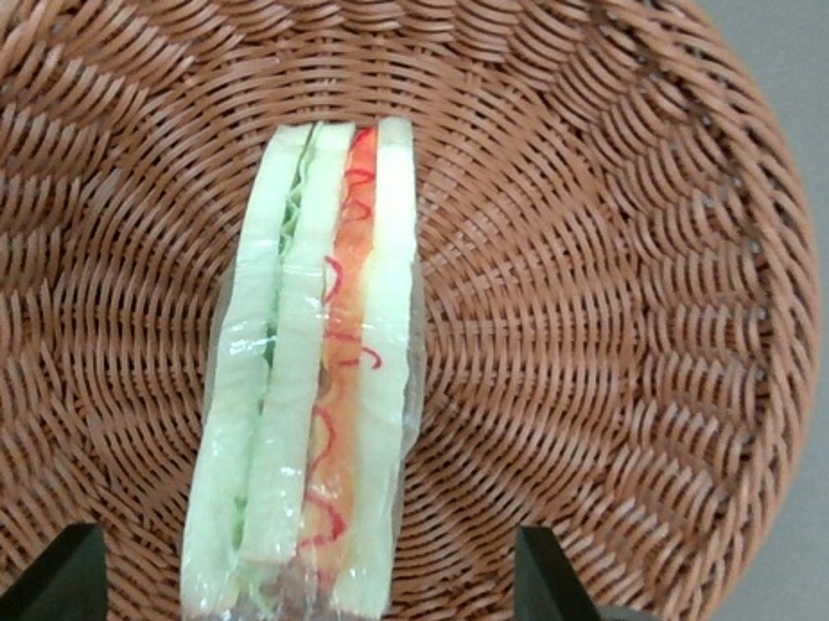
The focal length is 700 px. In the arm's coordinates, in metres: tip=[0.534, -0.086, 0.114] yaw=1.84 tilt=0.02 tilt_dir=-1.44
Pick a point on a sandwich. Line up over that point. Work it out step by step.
Sandwich: at (313, 395)
Where the gripper would land: (315, 537)
Error right in the picture ~ -0.001 m
Error up in the picture ~ 0.033 m
Picture right, in the arm's axes = (cos(yaw), sin(yaw)) = (cos(1.84), sin(1.84)) = (-0.266, 0.964)
Picture up, in the arm's axes = (-sin(yaw), cos(yaw)) = (-0.964, -0.266)
Move = error right * picture right + error up * picture up = -0.001 * (-0.266, 0.964) + 0.033 * (-0.964, -0.266) = (-0.032, -0.010) m
Target = tip + move = (0.534, -0.086) + (-0.032, -0.010) = (0.502, -0.096) m
Length of the move = sqrt((-0.032)**2 + (-0.010)**2) = 0.034 m
Lined up before the move (within 0.02 m)? 0.034 >= 0.02, so no
